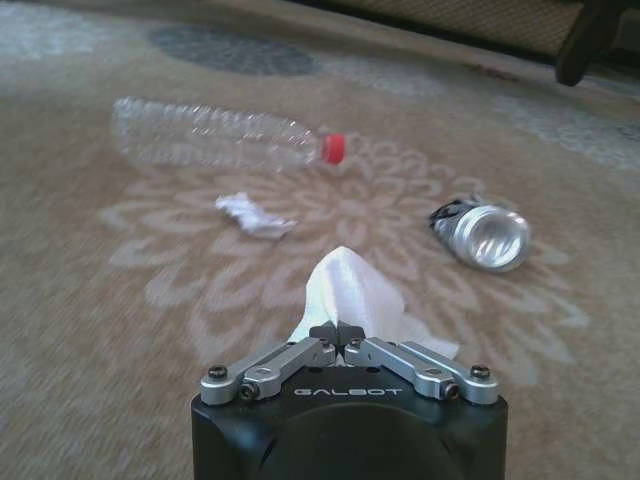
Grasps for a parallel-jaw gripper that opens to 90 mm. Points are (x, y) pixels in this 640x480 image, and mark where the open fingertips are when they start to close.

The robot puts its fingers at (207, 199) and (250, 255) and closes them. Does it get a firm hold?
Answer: No

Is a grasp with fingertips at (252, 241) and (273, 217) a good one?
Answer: Yes

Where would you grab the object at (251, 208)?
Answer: [[234, 245], [285, 213]]

